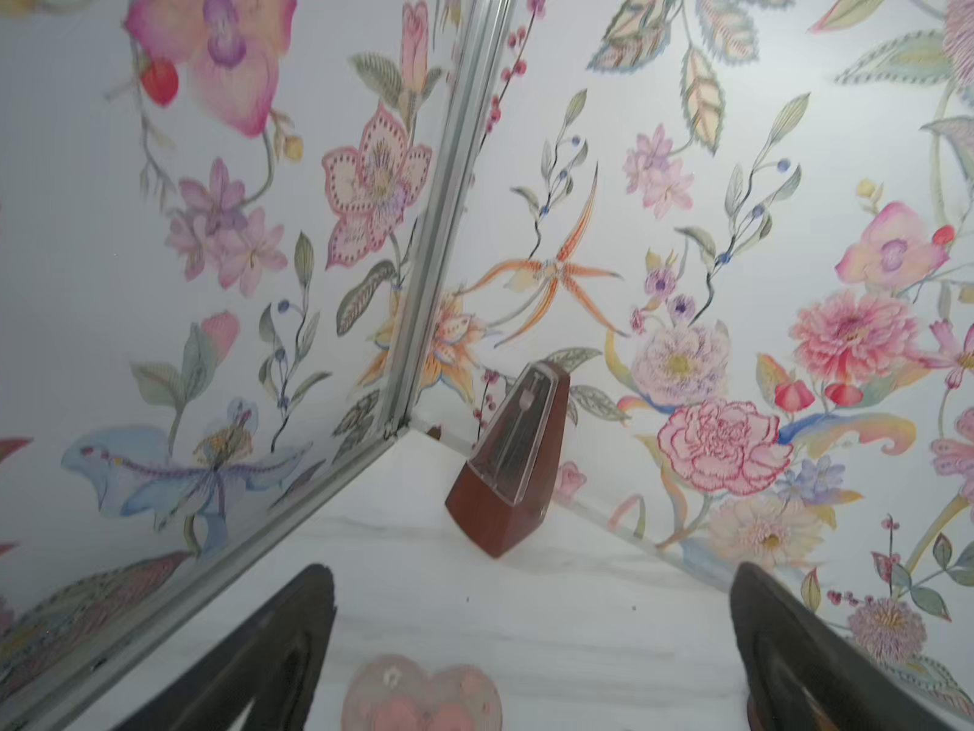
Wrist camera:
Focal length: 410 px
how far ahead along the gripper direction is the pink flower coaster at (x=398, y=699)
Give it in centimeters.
11.0 cm
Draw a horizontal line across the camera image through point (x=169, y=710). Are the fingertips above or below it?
above
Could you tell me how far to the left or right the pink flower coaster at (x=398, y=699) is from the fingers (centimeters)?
10.0 cm left
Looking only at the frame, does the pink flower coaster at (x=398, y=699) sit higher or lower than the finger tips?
lower
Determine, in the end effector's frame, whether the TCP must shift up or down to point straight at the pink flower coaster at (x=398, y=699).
down
